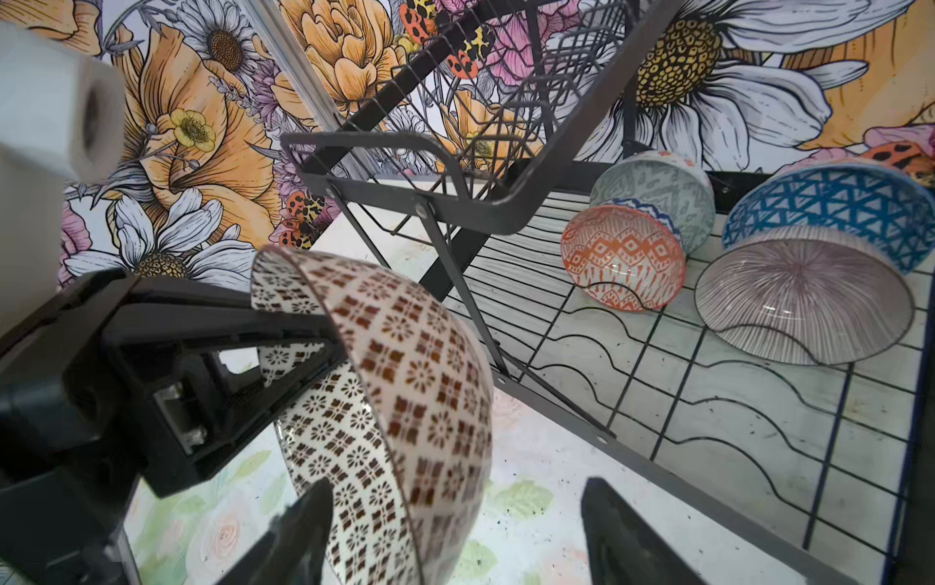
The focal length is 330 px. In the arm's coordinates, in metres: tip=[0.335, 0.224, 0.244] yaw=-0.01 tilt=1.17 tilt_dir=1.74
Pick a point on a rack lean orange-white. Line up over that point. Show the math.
Rack lean orange-white: at (622, 259)
Going straight down, the gripper lands at: (454, 497)
Gap right in the picture ~ 0.119 m
Gap up in the picture ~ 0.243 m
Picture right, in the arm's axes = (cos(yaw), sin(yaw)) = (cos(-0.01), sin(-0.01)) = (1.000, -0.010)
Picture up, in the arm's axes = (-sin(yaw), cos(yaw)) = (0.010, 1.000)
Move = gap right * picture right + gap up * picture up = 0.119 * (1.000, -0.010) + 0.243 * (0.010, 1.000) = (0.121, 0.242) m
New position = tip + move = (0.335, 0.224) + (0.121, 0.242) = (0.456, 0.466) m
Distance to move = sqrt(0.121**2 + 0.242**2) = 0.271 m
Lined up before the move (within 0.02 m)? 0.271 >= 0.02, so no
